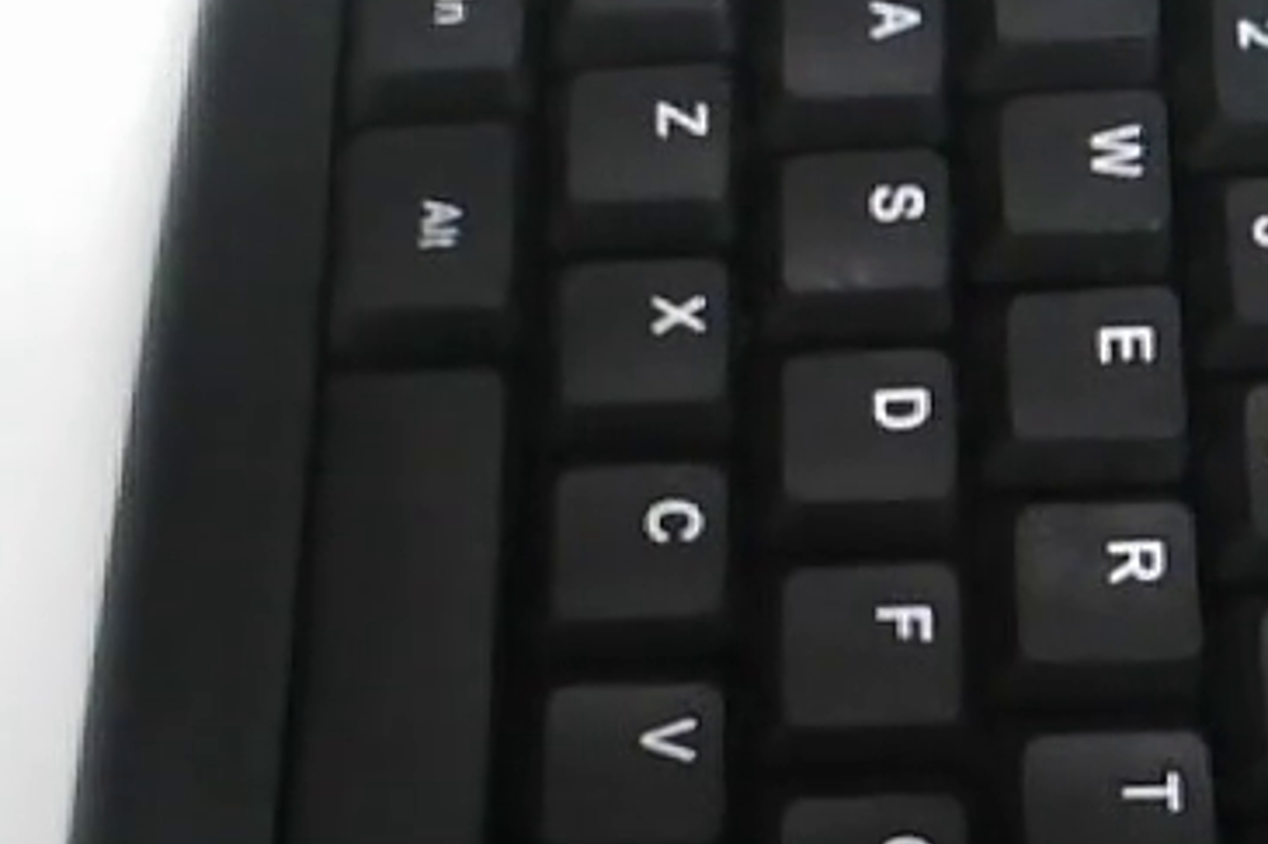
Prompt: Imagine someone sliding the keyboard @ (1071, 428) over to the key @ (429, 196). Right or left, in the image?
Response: Left.

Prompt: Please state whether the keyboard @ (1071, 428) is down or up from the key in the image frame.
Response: Down.

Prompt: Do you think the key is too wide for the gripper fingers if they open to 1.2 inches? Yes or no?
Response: No.

